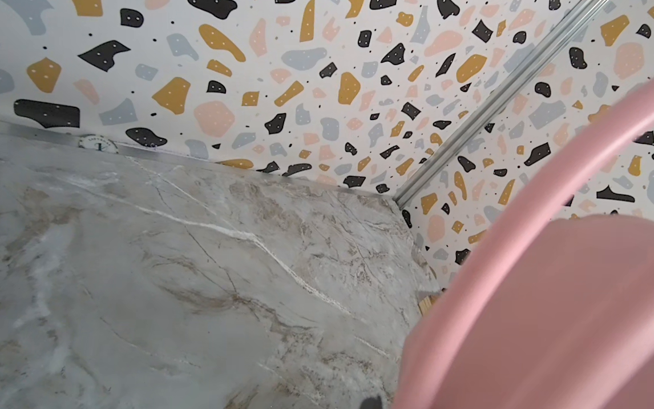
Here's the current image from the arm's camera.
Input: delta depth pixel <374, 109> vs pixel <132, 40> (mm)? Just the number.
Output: 215
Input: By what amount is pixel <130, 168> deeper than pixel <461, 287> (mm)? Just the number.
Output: 478
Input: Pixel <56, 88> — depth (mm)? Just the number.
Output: 498
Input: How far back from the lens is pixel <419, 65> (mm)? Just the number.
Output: 653
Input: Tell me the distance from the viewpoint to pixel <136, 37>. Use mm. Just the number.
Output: 481
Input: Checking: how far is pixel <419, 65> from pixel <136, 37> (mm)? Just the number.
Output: 410
